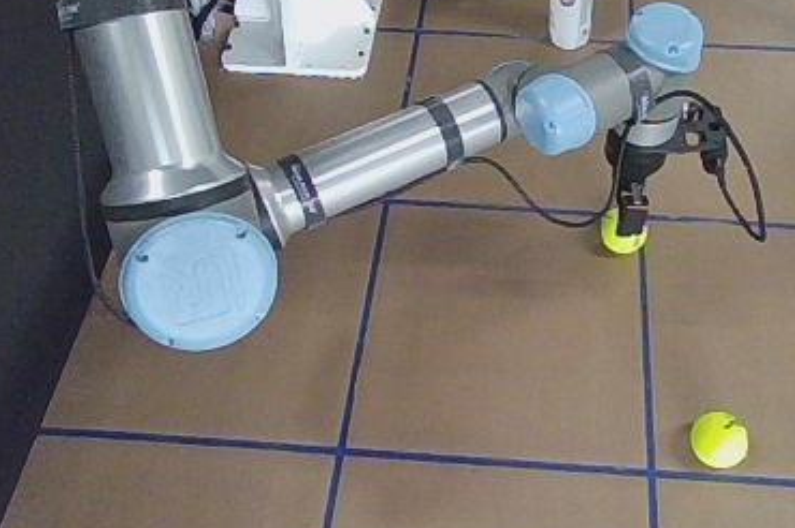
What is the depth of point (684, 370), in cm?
108.7
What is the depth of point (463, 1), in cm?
152.1
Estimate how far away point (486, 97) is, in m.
0.86
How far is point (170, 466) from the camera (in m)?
1.01
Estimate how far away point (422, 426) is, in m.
1.04
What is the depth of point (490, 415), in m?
1.05
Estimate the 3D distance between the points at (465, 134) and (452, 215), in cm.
39.3
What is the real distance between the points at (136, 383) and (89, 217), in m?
0.52
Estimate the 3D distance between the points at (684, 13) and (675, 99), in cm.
8.9
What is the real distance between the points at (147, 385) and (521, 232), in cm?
57.0
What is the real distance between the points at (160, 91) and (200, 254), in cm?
12.7
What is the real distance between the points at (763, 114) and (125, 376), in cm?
108.3
